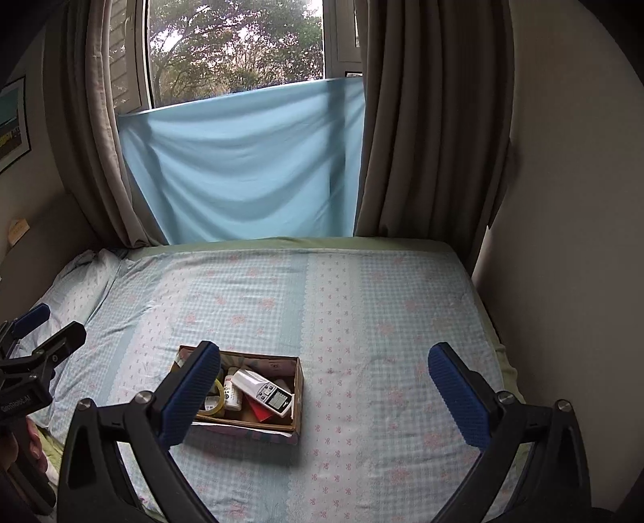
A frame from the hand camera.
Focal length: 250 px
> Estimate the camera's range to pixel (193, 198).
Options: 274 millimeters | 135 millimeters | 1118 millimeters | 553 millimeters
1118 millimeters
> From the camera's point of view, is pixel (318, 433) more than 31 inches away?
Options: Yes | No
No
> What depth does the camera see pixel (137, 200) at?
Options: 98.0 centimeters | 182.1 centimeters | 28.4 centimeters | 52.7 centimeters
98.0 centimeters
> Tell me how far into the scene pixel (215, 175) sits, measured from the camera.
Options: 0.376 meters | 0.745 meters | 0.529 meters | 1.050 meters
1.050 meters
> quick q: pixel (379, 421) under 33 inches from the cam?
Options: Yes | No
Yes
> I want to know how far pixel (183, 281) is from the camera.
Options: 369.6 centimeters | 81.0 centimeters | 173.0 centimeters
81.0 centimeters
